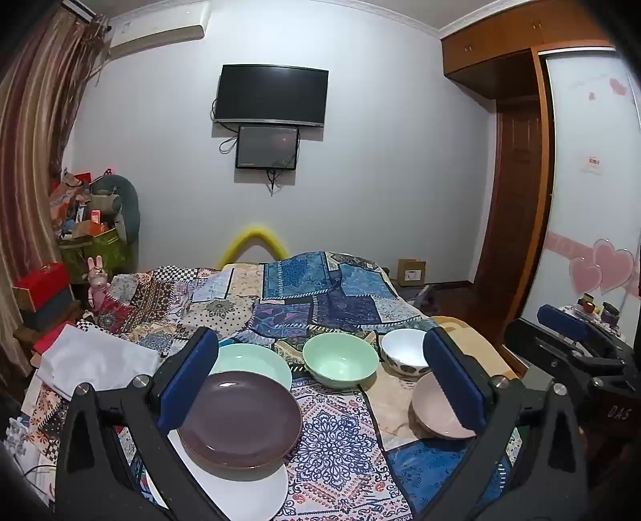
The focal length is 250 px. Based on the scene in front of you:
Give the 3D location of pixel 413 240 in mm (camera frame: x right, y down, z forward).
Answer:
(772, -160, 1970)

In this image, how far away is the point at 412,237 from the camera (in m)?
1.956

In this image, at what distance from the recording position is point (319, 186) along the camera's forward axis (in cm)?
165.8

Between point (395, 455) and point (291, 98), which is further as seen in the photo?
point (291, 98)

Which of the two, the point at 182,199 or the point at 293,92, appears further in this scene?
the point at 182,199

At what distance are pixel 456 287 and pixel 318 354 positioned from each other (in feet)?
7.462

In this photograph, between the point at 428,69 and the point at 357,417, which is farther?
the point at 428,69

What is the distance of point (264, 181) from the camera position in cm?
156.5

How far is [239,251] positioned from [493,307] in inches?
89.04

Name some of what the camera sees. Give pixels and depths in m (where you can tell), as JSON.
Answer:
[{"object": "pink bowl", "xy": [435, 409], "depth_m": 0.346}, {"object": "wardrobe", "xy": [593, 200]}, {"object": "white plate", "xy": [244, 493]}, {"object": "white spotted bowl", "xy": [403, 353], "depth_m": 0.511}, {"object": "folded white cloth", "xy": [96, 361]}, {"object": "bedspread", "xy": [321, 305], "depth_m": 0.787}]

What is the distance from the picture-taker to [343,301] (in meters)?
0.757

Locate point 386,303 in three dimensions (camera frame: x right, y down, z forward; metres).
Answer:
(0.208, 0.143, 0.764)

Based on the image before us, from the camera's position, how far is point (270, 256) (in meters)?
1.724

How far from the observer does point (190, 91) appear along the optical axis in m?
1.226

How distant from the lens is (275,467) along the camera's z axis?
24.0cm

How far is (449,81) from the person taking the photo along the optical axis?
5.083ft

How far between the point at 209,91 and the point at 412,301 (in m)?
2.039

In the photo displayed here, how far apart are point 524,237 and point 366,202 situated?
140.4 centimetres
